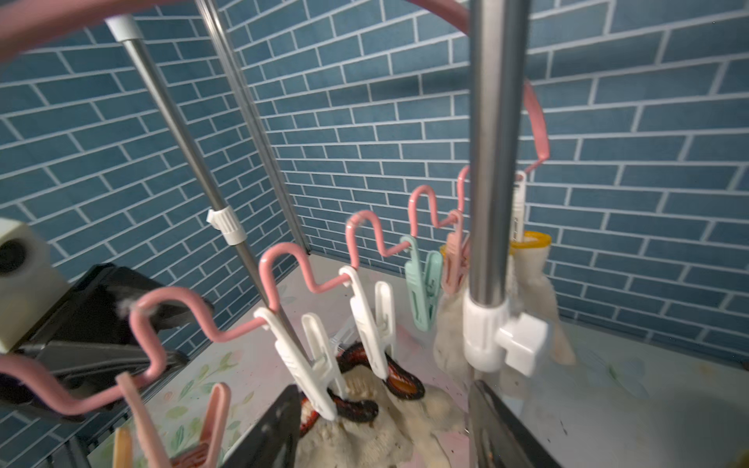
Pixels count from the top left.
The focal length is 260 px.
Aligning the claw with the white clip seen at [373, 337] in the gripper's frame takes 4 mm left and 40 mm down.
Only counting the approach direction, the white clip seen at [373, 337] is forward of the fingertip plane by 65 mm.
